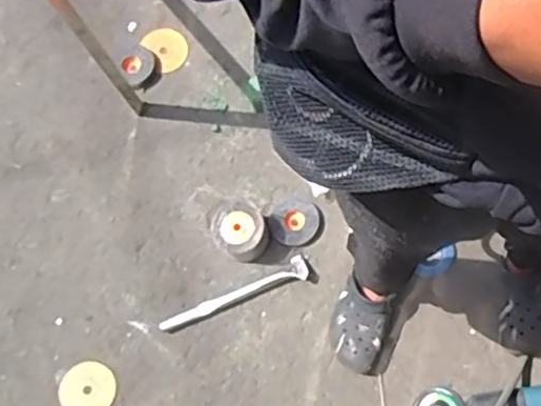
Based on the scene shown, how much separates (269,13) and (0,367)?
1.149 m

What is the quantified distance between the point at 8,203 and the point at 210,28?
1.741 ft

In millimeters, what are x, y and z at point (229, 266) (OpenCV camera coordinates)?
(-70, 124, 1280)

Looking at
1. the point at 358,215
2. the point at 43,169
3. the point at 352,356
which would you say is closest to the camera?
the point at 358,215

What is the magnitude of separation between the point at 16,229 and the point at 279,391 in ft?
1.942

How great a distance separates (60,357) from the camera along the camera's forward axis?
126.7cm

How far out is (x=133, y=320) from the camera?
127.5cm

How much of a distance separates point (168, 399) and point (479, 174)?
968 mm

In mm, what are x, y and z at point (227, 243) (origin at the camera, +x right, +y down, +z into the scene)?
(-71, 77, 1231)

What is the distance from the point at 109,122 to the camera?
1410 millimetres

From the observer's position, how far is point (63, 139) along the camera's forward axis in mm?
1395

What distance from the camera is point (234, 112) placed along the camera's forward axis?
4.519ft

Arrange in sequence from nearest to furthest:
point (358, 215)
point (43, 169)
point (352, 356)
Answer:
point (358, 215) < point (352, 356) < point (43, 169)

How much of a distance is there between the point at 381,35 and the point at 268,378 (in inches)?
41.14

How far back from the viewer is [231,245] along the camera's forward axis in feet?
4.045

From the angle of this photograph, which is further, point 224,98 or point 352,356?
point 224,98

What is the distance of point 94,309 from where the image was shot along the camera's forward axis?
4.248 ft

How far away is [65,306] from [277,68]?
3.311 feet

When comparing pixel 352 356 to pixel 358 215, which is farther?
pixel 352 356

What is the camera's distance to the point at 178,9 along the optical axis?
1453 millimetres

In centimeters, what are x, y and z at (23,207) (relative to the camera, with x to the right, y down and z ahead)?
(-46.0, 1.4, 136.5)

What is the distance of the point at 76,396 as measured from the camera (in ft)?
4.040
